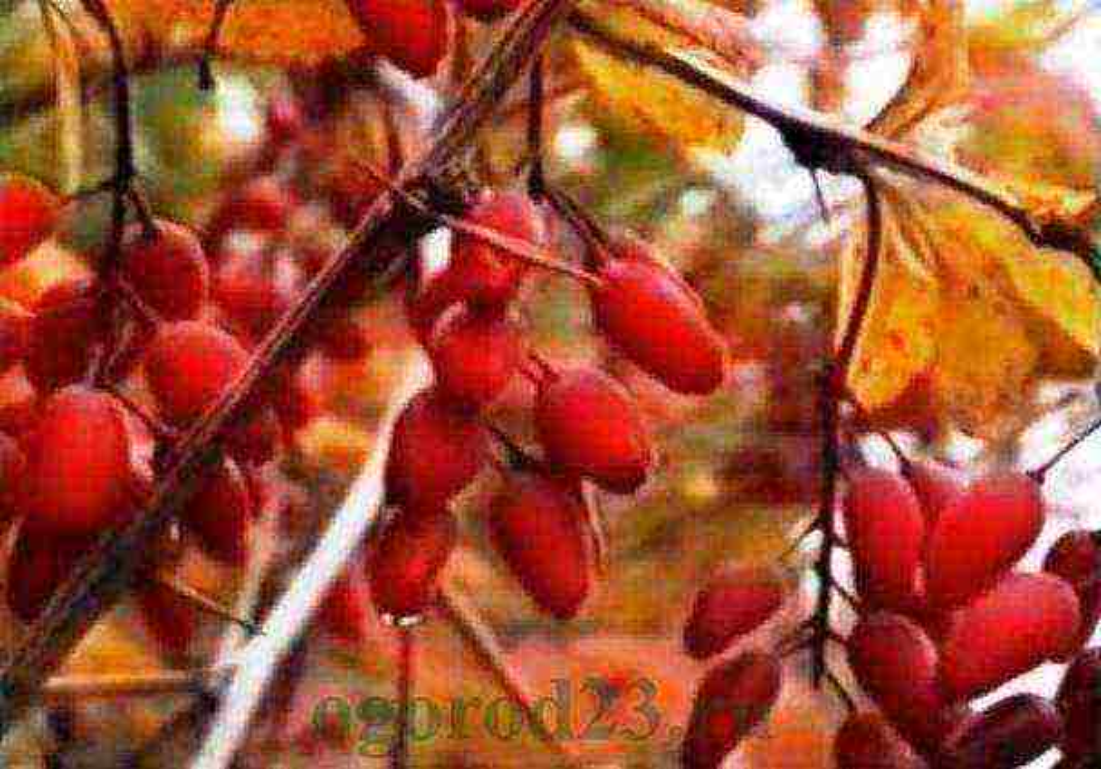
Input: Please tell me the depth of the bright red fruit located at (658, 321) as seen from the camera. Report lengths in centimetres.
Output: 17 centimetres
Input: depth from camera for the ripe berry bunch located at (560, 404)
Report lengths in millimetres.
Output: 172 millimetres
